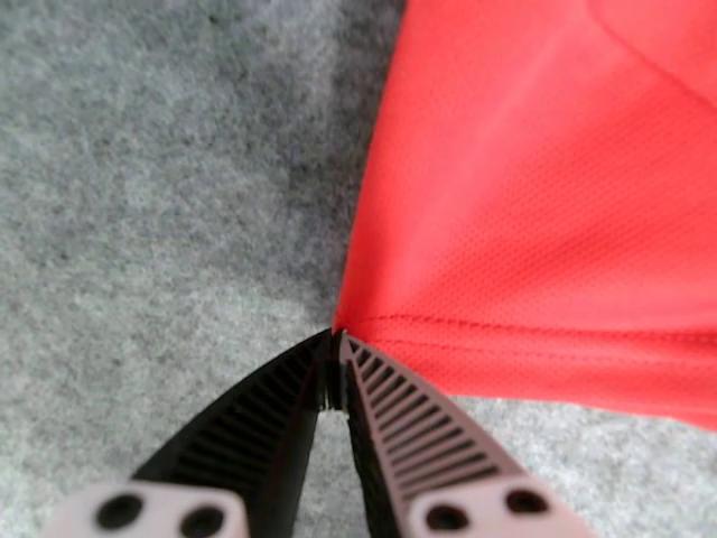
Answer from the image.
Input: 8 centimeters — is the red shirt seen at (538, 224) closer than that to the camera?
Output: no
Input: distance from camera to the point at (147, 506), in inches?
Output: 2.8 inches
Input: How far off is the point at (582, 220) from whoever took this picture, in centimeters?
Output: 12.7 centimeters
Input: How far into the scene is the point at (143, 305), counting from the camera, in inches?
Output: 5.5 inches
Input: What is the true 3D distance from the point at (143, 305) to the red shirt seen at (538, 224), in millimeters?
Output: 107 millimeters
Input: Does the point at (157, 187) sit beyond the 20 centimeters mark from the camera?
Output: no
